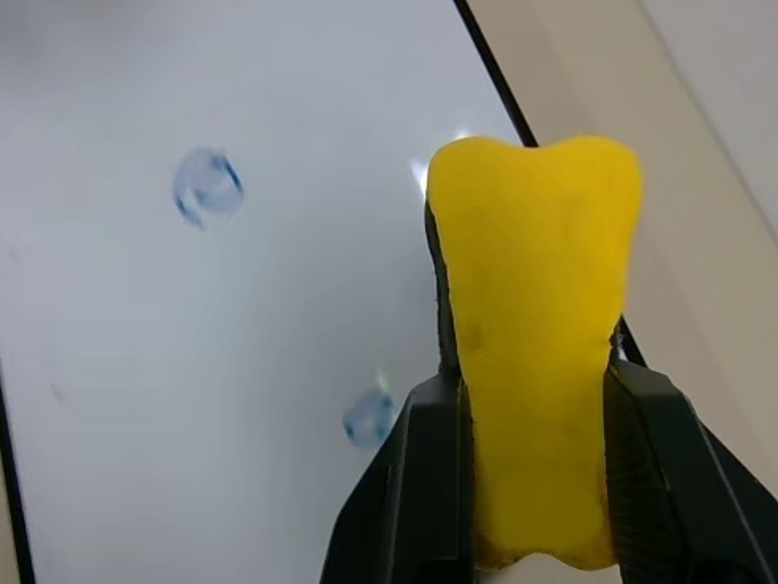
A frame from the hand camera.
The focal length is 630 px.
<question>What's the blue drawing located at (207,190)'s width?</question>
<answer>~2.2 centimetres</answer>
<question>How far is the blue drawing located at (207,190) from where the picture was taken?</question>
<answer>~20.7 centimetres</answer>
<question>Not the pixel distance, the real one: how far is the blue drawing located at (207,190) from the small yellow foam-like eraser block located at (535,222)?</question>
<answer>~15.2 centimetres</answer>
